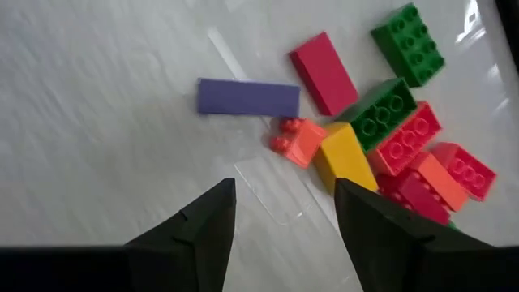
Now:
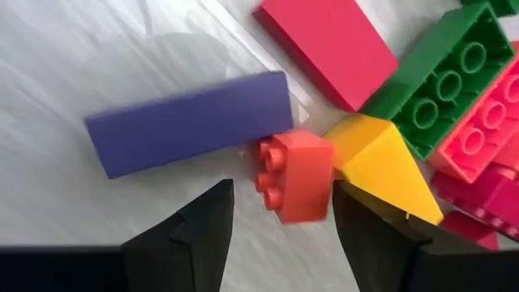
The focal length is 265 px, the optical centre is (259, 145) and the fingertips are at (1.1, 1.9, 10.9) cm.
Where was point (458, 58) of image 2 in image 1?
[388, 103]
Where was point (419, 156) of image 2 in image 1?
[364, 150]
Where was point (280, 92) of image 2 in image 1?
[294, 97]
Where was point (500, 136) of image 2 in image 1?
[412, 152]
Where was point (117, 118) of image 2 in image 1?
[216, 82]
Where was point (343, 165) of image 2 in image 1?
[321, 141]
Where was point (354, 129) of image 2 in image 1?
[330, 125]
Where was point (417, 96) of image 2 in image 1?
[364, 116]
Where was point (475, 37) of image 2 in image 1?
[397, 93]
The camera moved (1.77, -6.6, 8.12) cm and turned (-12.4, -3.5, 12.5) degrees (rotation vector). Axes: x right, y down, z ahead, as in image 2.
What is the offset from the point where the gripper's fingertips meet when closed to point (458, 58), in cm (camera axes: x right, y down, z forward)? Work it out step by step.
Match in image 1: (388, 103)
Lens distortion: small
Corrected for the turn = (388, 103) rotated by (12.4, 3.5, -12.5) degrees = (399, 6)
Parallax in x = 399 − 458 = -59 px
Pixels from centre = 399 − 259 = 140 px
Depth = (focal length × move right − pixels from centre × move ahead) / parallax = (265 × 1.77 − 140 × 8.12) / (-59) = (469.05 − 1136.8) / (-59) = -667.75 / (-59) = 11.3 cm
Right of the camera = (x − centre x) × depth / focal length = (458 − 259) × 11.3 / 265 = 8.5 cm
Down from the camera = (y − centre y) × depth / focal length = (58 − 145) × 11.3 / 265 = -3.7 cm
Offset = (right, down, depth) − fingertips = (8.5, -3.7, 11.3) − (1.1, 1.9, 10.9) = (7.4, -5.6, 0.4) cm
If I closed now, would that point be between the fingertips? no
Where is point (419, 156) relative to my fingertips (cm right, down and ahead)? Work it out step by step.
Match in image 1: (364, 150)
Lens distortion: small
Corrected for the turn = (364, 150) rotated by (12.4, 3.5, -12.5) degrees = (379, 65)
Parallax in y = 65 − 156 = -91 px
Pixels from centre = 65 − 145 = -80 px
Depth = (focal length × move down − pixels from centre × move ahead) / parallax = (265 × (-6.6) − (-80) × 8.12) / (-91) = (-1749 − (-649.6)) / (-91) = -1099.4 / (-91) = 12.1 cm
Right of the camera = (x − centre x) × depth / focal length = (419 − 259) × 12.1 / 265 = 7.3 cm
Down from the camera = (y − centre y) × depth / focal length = (156 − 145) × 12.1 / 265 = 0.5 cm
Offset = (right, down, depth) − fingertips = (7.3, 0.5, 12.1) − (1.1, 1.9, 10.9) = (6.2, -1.4, 1.2) cm
If I closed now, would that point be between the fingertips? no
